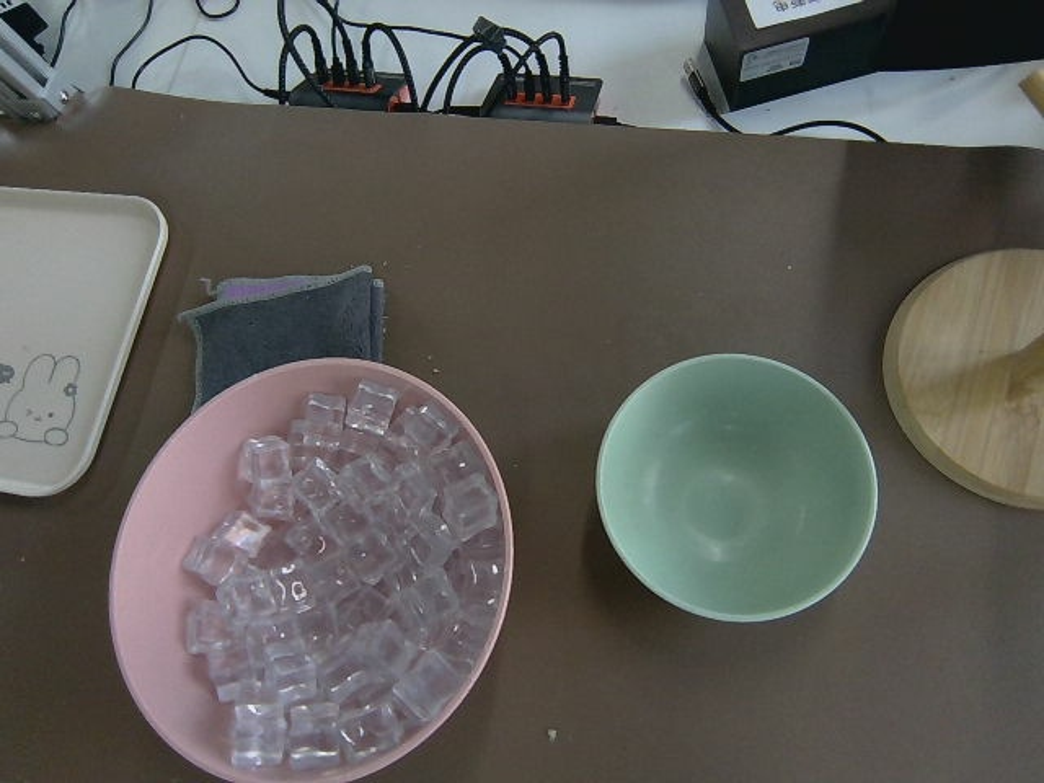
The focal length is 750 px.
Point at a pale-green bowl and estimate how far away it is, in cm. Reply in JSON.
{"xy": [738, 480], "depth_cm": 41.8}
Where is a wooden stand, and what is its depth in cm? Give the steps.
Location: (966, 335)
Opposite edges: (963, 260), (963, 485)
Apparent size = 485 − 260 = 225 px
Physical size ≈ 13.0 cm
Depth = focal length × physical size ÷ apparent size = 750 × 13.0 ÷ 225 = 43.3 cm
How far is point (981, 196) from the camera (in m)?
0.46
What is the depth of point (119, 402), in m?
0.51
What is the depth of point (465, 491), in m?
0.37
